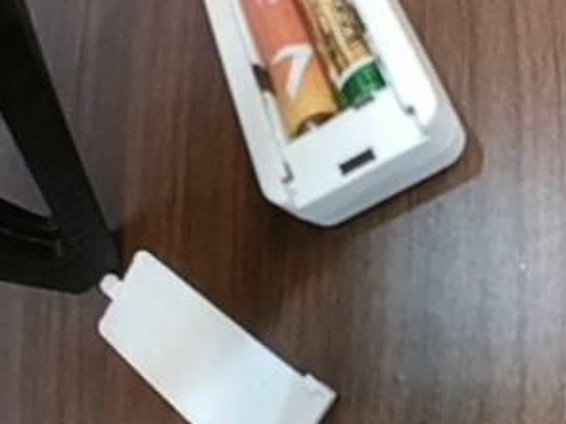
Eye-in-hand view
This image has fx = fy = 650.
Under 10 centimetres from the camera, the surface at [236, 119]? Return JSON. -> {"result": false}
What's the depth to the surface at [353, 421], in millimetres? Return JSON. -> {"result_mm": 118}
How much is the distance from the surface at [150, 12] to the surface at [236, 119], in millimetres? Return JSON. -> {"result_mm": 51}
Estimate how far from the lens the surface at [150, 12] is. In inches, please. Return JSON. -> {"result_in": 6.9}
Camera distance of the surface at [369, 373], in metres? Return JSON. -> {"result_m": 0.118}
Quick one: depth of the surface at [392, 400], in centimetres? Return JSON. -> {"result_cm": 11.5}
